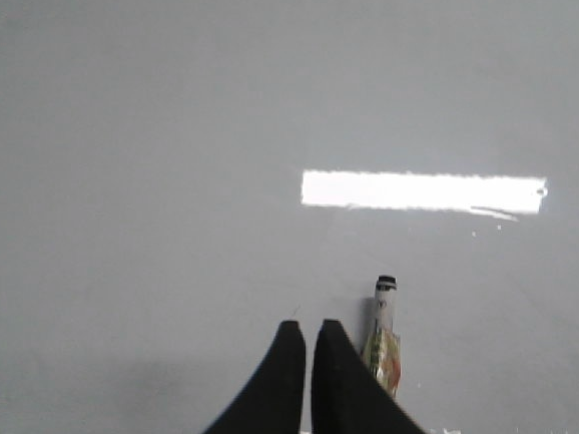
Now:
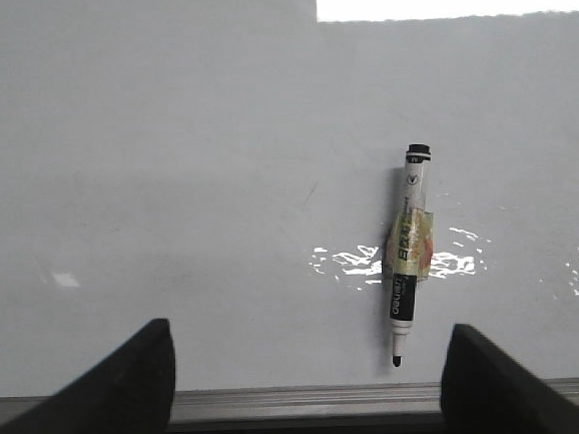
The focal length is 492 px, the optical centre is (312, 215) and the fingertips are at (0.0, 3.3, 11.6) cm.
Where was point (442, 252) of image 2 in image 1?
[408, 374]
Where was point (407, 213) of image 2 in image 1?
[377, 333]
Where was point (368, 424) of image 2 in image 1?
out of view
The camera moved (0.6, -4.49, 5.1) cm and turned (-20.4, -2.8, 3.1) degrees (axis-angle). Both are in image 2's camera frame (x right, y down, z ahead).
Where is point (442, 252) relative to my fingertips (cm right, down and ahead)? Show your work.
Match in image 1: (408, 374)
Lens distortion: small
With the camera's turn undone = (408, 374) rotated by (20.4, 2.8, -3.1) degrees = (432, 189)
Shift in y = 189 - 252 = -63 px
Pixels from centre = 189 - 215 = -26 px
Depth = (focal length × move down - pixels from centre × move ahead) / shift = (492 × (-4.49) - (-26) × 5.1) / (-63) = (-2209.08 - (-132.6)) / (-63) = -2076.48 / (-63) = 33.0 cm
Right of the camera = (x - centre x) × depth / focal length = (442 - 312) × 33.0 / 492 = 8.7 cm
Down from the camera = (y - centre y) × depth / focal length = (252 - 215) × 33.0 / 492 = 2.5 cm
From the fingertips = (right, down, depth) - fingertips = (8.7, 2.5, 33.0) - (0.0, 3.3, 11.6) = (8.7, -0.8, 21.4) cm
Would closing now pinch that exact spot? no
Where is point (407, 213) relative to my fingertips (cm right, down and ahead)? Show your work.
Match in image 1: (377, 333)
Lens distortion: small
With the camera's turn undone = (377, 333) rotated by (20.4, 2.8, -3.1) degrees = (402, 151)
Shift in y = 151 - 213 = -62 px
Pixels from centre = 151 - 215 = -64 px
Depth = (focal length × move down - pixels from centre × move ahead) / shift = (492 × (-4.49) - (-64) × 5.1) / (-62) = (-2209.08 - (-326.4)) / (-62) = -1882.68 / (-62) = 30.4 cm
Right of the camera = (x - centre x) × depth / focal length = (407 - 312) × 30.4 / 492 = 5.9 cm
Down from the camera = (y - centre y) × depth / focal length = (213 - 215) × 30.4 / 492 = -0.1 cm
From the fingertips = (right, down, depth) - fingertips = (5.9, -0.1, 30.4) - (0.0, 3.3, 11.6) = (5.9, -3.4, 18.8) cm
Would closing now pinch that exact spot? no
